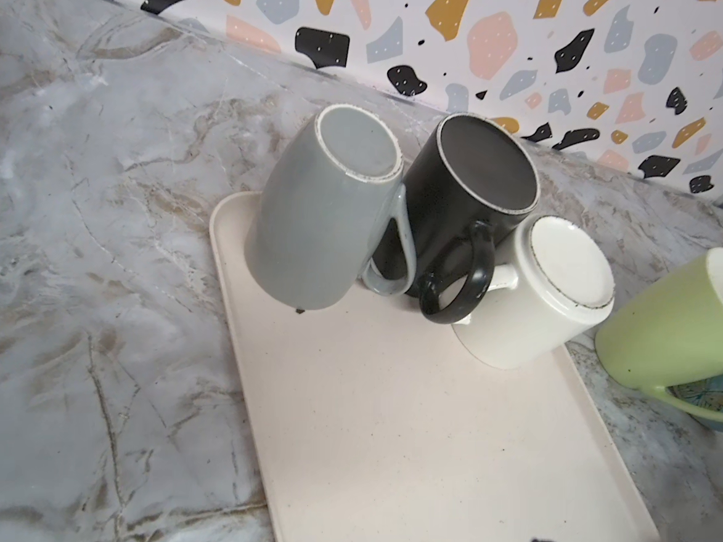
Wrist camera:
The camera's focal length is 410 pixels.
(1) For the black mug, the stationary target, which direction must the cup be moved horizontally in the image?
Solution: right
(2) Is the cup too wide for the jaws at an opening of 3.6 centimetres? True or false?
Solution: true
